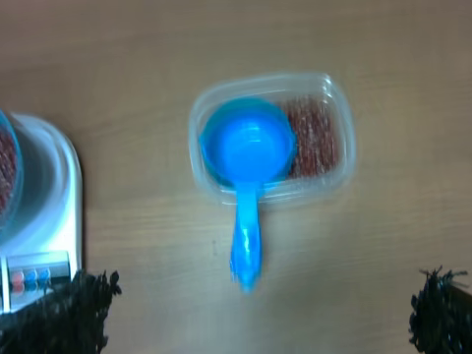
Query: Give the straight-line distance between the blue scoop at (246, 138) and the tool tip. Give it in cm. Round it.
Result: Looks like 27 cm.
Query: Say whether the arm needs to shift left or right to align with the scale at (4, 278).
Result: I'm going with left.
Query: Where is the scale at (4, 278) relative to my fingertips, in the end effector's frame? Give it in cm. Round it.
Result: Measured from the fingertips in the tool frame, the scale at (4, 278) lies 28 cm to the left, 17 cm down and 19 cm forward.
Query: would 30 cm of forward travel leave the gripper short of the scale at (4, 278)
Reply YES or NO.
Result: NO
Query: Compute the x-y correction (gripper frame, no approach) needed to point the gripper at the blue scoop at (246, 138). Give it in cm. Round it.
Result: You'd move 2 cm to the left and 4 cm down.
